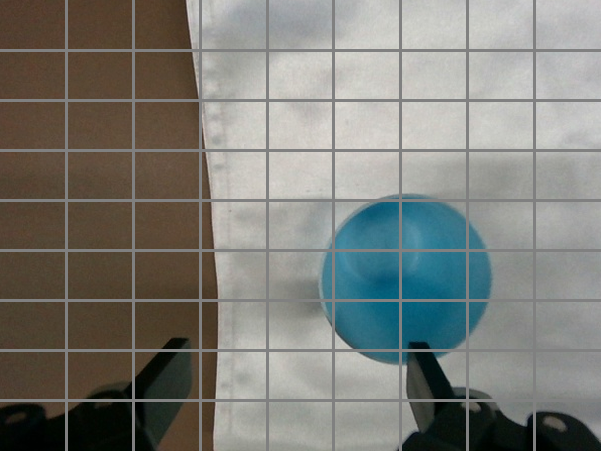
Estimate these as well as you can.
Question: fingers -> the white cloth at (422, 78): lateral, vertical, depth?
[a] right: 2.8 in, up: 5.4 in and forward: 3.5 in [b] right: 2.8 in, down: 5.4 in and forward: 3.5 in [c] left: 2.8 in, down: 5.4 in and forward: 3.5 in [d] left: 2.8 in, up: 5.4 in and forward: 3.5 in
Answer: a

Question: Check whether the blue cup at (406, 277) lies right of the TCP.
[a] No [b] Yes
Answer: b

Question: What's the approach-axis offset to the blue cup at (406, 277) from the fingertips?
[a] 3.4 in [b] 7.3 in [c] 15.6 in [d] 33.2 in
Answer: a

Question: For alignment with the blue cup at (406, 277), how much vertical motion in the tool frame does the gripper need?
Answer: Up: 0.5 in.

